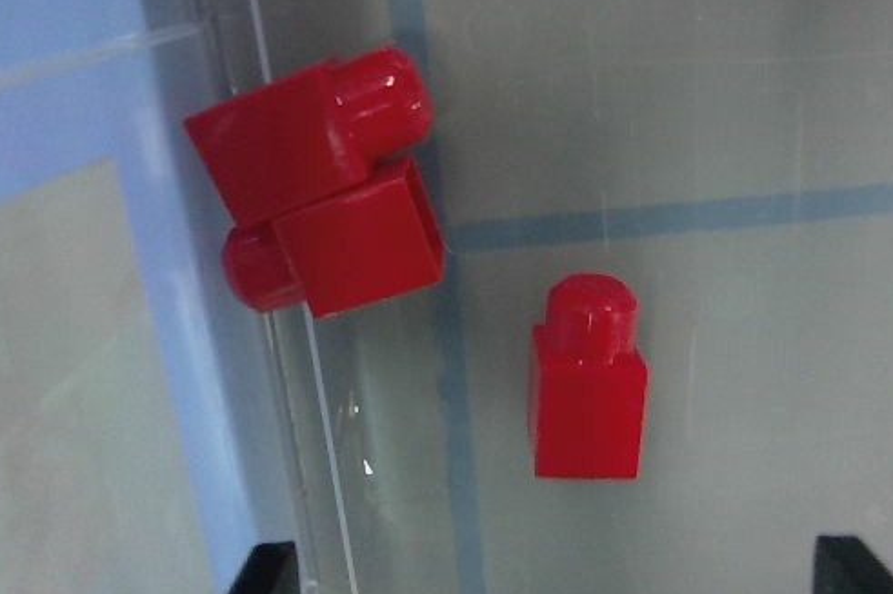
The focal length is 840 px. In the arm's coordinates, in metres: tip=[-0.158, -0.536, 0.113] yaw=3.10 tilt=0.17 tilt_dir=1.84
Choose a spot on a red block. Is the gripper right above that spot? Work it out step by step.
Red block: pixel (586, 387)
Going straight down, the gripper lands at: (506, 336)
Gap right in the image: about 0.020 m
Gap up in the image: about -0.002 m
Image right, in the arm's axes = (cos(yaw), sin(yaw)) = (cos(3.10), sin(3.10)) = (-0.999, 0.042)
Image up, in the arm's axes = (-sin(yaw), cos(yaw)) = (-0.042, -0.999)
Move = gap right * image right + gap up * image up = 0.020 * (-0.999, 0.042) + (-0.002) * (-0.042, -0.999) = (-0.020, 0.003) m
Goal = tip + move = (-0.158, -0.536) + (-0.020, 0.003) = (-0.178, -0.533) m
Distance to move = sqrt((-0.020)^2 + 0.003^2) = 0.02022 m
Lined up (within 0.02 m)? 0.02022 >= 0.02, so no
